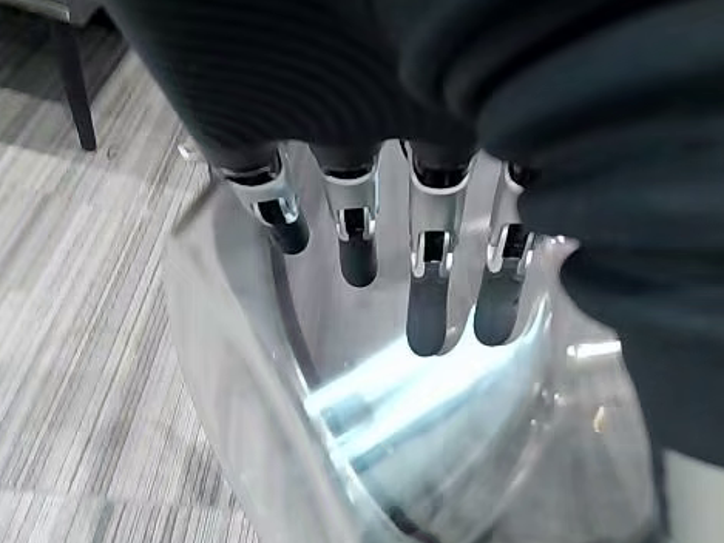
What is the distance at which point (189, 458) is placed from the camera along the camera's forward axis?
1.849 feet

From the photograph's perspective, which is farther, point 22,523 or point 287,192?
point 22,523

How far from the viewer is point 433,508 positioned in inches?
9.86

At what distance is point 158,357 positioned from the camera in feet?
2.113

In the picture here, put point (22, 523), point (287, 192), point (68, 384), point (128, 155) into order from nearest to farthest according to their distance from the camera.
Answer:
point (287, 192), point (22, 523), point (68, 384), point (128, 155)

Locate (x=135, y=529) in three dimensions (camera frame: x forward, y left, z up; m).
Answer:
(0.503, 0.242, -0.277)

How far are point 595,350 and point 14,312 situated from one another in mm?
682

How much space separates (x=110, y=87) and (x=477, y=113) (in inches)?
41.71

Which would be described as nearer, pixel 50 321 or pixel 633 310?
pixel 633 310

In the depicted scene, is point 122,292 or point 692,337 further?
point 122,292

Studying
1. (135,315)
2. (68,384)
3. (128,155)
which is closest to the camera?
(68,384)

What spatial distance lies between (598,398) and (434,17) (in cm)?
21.1

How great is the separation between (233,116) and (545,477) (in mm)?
217

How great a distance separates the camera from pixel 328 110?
0.081 m

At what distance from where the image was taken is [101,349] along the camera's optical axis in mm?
630

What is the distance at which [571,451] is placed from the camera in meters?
0.216

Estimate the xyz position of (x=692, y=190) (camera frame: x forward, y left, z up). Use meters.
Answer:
(0.050, -0.035, 0.009)

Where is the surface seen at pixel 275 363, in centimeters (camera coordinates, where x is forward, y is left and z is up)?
(24.6, 4.4, -4.8)

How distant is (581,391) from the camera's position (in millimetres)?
222

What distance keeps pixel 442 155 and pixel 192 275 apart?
17.4cm

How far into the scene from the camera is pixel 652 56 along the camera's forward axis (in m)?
0.047

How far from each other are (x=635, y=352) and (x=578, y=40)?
42 mm

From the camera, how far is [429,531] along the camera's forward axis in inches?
9.79
